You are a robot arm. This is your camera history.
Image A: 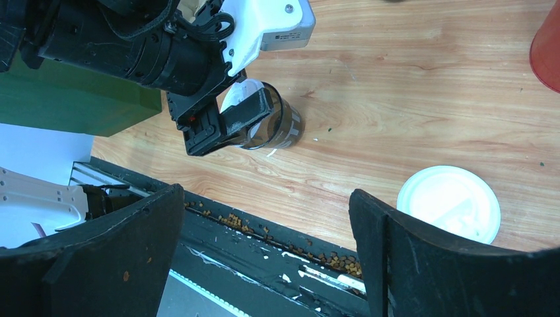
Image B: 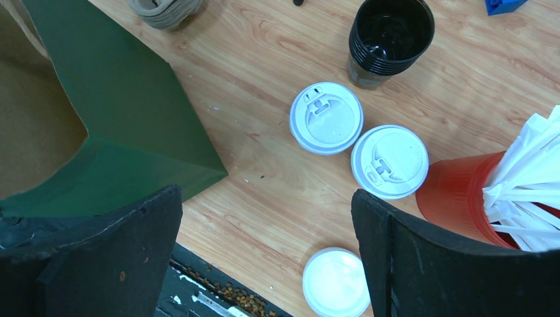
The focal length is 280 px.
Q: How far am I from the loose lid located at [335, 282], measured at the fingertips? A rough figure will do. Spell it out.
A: thirty centimetres
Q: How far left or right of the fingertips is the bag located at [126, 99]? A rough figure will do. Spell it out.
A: twelve centimetres to the left
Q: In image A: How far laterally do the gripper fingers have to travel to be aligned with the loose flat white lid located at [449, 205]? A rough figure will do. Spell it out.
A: eighteen centimetres to the right
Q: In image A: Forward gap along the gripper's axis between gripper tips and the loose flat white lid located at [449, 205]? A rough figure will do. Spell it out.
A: seven centimetres
